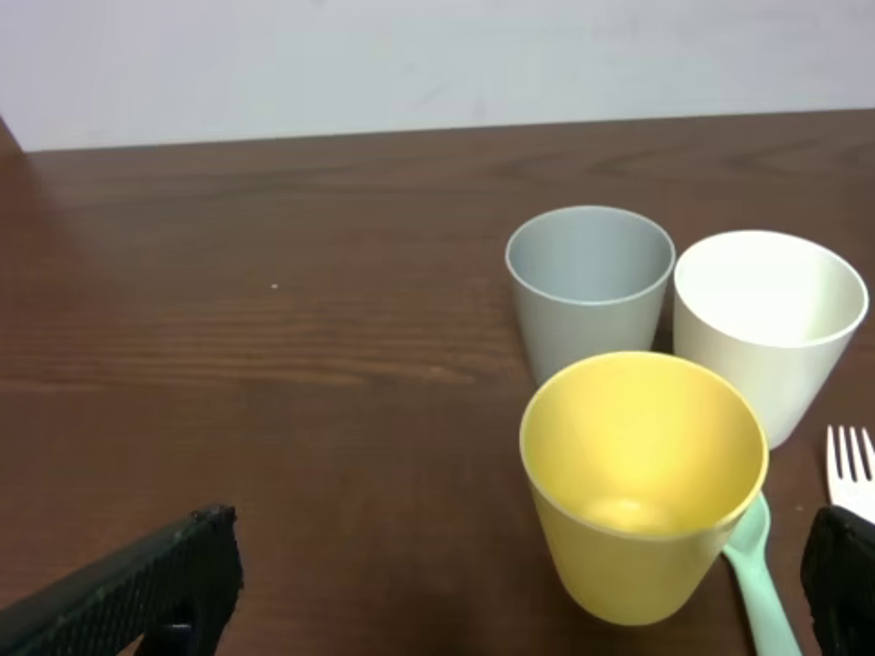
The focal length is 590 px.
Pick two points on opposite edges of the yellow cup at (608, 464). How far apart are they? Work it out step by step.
True size ≈ 7.2 cm
Opposite edges: (526, 411), (725, 540)
Size in pixels = √((725 − 526)² + (540 − 411)²) = 237 px
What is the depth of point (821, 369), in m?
0.23
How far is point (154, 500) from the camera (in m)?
0.28
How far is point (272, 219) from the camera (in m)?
0.48
